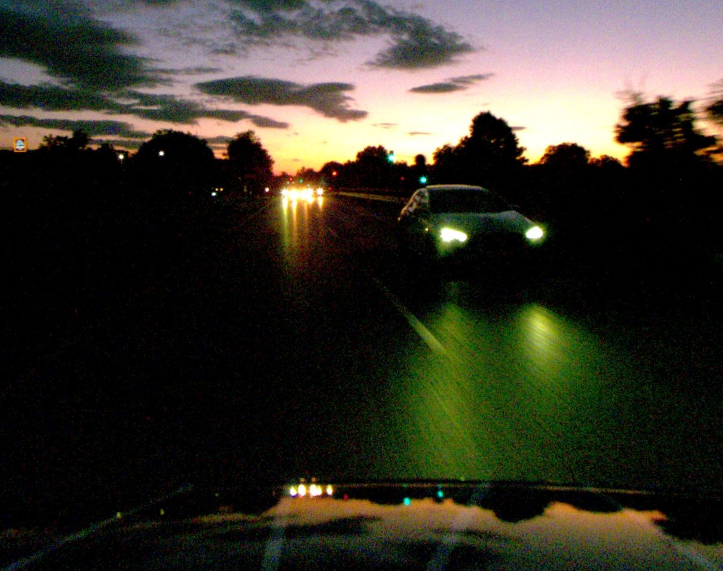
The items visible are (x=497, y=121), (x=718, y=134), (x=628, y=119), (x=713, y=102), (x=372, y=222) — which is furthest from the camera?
(x=497, y=121)

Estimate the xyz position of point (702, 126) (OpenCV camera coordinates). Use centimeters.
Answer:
(1888, -891, 3318)

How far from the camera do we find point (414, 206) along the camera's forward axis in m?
12.9

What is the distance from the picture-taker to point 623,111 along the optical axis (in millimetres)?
34944

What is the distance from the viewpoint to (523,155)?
3181 inches

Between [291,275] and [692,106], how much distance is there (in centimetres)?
3135

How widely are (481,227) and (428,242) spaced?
40.5 inches

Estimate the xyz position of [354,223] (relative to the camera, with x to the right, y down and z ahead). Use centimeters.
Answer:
(-14, -250, 2310)

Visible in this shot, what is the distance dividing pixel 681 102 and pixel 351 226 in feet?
75.3

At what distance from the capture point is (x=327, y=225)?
74.9 feet

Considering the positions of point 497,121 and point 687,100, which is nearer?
point 687,100

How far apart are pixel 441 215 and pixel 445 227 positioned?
79 cm

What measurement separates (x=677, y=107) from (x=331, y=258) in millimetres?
28651

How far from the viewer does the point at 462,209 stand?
13325 millimetres

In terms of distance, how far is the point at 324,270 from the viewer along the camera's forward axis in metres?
11.2

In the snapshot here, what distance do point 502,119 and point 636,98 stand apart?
47.7 m

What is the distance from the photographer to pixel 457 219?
1162cm

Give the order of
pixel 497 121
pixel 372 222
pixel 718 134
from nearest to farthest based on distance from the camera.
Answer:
pixel 372 222 < pixel 718 134 < pixel 497 121

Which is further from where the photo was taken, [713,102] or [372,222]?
[713,102]

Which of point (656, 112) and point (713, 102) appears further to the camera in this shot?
point (656, 112)

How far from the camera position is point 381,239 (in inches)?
658

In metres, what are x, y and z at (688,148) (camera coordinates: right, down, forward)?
(19.37, -8.25, 35.69)

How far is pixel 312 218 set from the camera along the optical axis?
27345 millimetres
